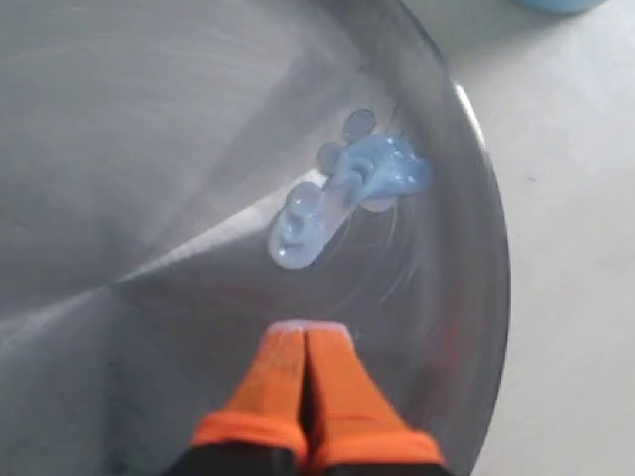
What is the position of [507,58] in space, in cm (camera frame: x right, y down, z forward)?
(7.1, -6.7, 22.8)

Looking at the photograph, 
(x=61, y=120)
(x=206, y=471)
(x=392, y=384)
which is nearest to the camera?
(x=206, y=471)

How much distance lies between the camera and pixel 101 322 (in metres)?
0.193

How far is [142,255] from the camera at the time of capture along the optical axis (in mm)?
196

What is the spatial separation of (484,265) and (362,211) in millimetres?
46

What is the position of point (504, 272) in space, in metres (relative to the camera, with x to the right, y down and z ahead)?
(0.064, 0.012, 0.214)

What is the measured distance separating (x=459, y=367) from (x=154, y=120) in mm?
132

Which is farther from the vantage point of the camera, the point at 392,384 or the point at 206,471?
the point at 392,384

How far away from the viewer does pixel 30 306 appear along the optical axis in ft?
0.619

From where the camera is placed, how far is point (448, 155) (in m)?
0.212

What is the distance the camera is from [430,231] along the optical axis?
21.4 centimetres

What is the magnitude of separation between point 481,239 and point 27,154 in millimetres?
151

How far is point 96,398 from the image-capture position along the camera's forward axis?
192 millimetres

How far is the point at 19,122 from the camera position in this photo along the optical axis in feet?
0.621

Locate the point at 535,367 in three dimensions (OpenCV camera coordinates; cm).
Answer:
(7.8, 4.7, 22.6)

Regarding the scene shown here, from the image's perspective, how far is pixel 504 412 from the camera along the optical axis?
0.223 metres

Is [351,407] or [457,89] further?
[457,89]

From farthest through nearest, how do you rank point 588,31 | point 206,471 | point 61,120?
point 588,31, point 61,120, point 206,471

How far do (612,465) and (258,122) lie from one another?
179mm

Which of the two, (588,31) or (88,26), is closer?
(88,26)

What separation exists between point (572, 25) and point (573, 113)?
0.112 feet

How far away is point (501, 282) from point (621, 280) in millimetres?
56

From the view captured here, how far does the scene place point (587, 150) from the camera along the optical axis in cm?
23.4
